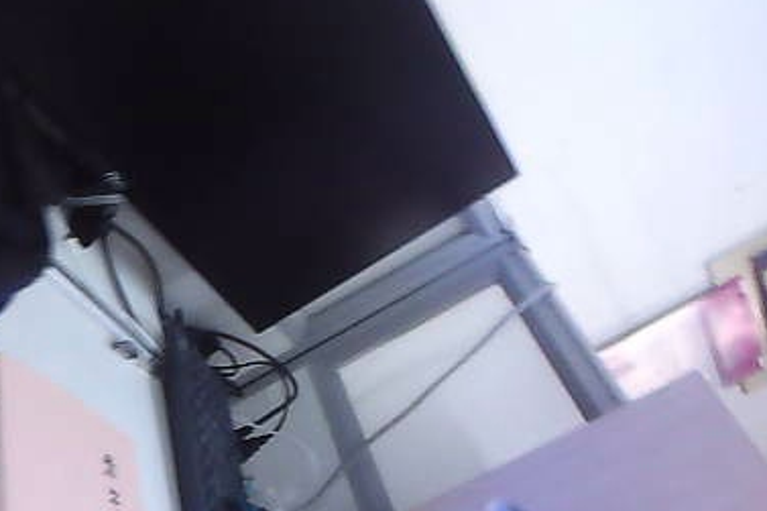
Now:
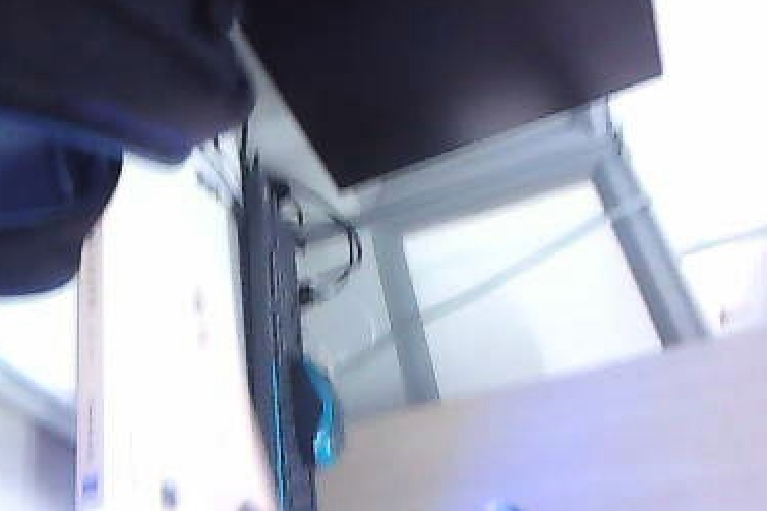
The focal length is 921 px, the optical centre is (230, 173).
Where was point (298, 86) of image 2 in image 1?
[190, 240]
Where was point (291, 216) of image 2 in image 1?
[225, 366]
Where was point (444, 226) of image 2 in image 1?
[374, 349]
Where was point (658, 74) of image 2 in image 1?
[512, 175]
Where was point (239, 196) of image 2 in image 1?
[160, 356]
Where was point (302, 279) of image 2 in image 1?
[239, 425]
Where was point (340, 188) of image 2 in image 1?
[258, 329]
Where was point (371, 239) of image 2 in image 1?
[307, 374]
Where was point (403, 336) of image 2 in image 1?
[352, 464]
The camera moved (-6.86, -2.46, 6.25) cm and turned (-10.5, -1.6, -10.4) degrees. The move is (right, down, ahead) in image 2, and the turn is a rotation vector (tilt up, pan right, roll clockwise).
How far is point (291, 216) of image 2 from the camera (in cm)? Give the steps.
Same point in image 1: (225, 366)
Lens distortion: small
With the camera's turn undone = (225, 366) rotated by (10.5, 1.6, 10.4) degrees = (232, 194)
Parallax in x = 232 - 291 = -59 px
Pixels from centre = 232 - 230 = 2 px
Depth = (focal length * move right - pixels from centre * move ahead) / parallax = (921 * (-6.86) - 2 * 6.25) / (-59) = (-6318.06 - 12.5) / (-59) = -6330.56 / (-59) = 107.3 cm
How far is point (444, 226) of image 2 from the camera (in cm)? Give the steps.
Same point in image 1: (374, 349)
Lens distortion: small
With the camera's turn undone = (374, 349) rotated by (10.5, 1.6, 10.4) degrees = (379, 204)
Parallax in x = 379 - 444 = -65 px
Pixels from centre = 379 - 230 = 149 px
Depth = (focal length * move right - pixels from centre * move ahead) / parallax = (921 * (-6.86) - 149 * 6.25) / (-65) = (-6318.06 - 931.25) / (-65) = -7249.31 / (-65) = 111.5 cm
